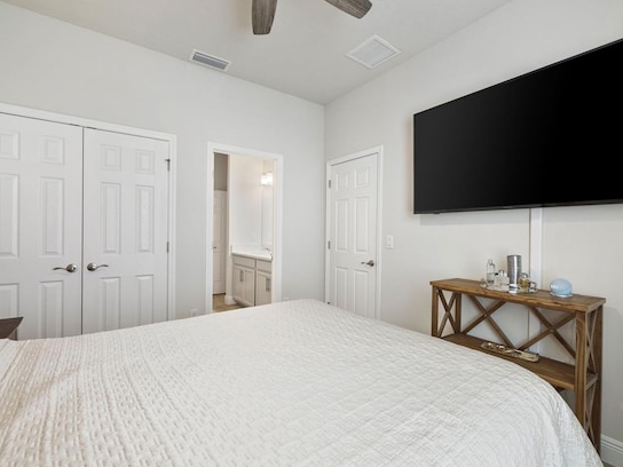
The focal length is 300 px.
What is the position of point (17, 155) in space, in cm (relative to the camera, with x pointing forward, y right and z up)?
(230, -220, 59)

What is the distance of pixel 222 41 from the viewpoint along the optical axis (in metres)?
2.64

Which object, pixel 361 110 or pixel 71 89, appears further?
pixel 361 110

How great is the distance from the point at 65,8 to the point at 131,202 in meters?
1.48

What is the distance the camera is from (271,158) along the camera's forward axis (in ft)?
11.6

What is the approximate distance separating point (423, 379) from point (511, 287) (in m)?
1.17

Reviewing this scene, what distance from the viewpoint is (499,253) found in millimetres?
2148

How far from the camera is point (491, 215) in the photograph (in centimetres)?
220

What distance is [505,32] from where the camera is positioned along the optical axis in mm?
2121

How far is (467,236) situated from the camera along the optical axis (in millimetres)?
2358

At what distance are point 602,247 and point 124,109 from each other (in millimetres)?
3672

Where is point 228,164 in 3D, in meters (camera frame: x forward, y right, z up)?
(5.48, -1.50, 1.26)

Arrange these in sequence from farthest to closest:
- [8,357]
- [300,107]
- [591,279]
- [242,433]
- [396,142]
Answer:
[300,107]
[396,142]
[591,279]
[8,357]
[242,433]

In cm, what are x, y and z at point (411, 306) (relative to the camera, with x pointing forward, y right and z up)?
(281, 96, -69)

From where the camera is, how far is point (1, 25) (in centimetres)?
223

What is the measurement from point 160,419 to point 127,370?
0.40m

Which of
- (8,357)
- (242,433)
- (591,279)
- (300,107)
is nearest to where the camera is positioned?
(242,433)

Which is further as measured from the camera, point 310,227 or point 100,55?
point 310,227

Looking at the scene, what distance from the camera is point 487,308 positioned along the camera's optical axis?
2.20 m

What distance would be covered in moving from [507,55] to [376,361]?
233cm

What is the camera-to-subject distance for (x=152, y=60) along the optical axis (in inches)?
110

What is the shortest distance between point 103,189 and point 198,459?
2.61 metres

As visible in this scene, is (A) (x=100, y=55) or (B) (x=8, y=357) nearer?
(B) (x=8, y=357)
